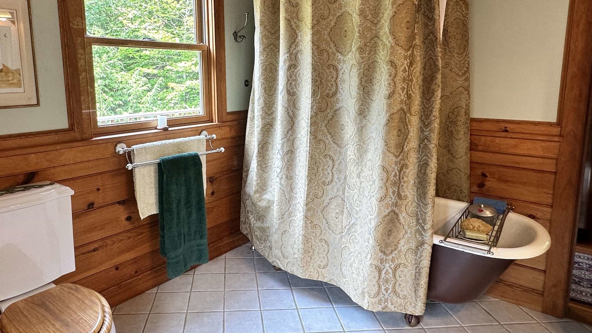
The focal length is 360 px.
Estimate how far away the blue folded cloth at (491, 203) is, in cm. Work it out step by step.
Edges: (472, 201), (506, 208)
Actual span ≈ 19.7 cm
Apparent span = sqrt((506 - 472)^2 + (208 - 201)^2) = 35 px
Depth = focal length * actual span / apparent span = 360 * 19.7 / 35 = 202.6 cm
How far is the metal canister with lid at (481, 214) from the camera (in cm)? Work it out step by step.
Edges: (468, 207), (496, 218)
Actual span ≈ 16.5 cm
Apparent span = sqrt((496 - 468)^2 + (218 - 207)^2) = 30 px
Depth = focal length * actual span / apparent span = 360 * 16.5 / 30 = 198.0 cm
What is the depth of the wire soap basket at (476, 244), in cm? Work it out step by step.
Edges: (440, 243), (511, 209)
Actual span ≈ 38.0 cm
Apparent span = sqrt((511 - 440)^2 + (243 - 209)^2) = 79 px
Depth = focal length * actual span / apparent span = 360 * 38.0 / 79 = 173.2 cm
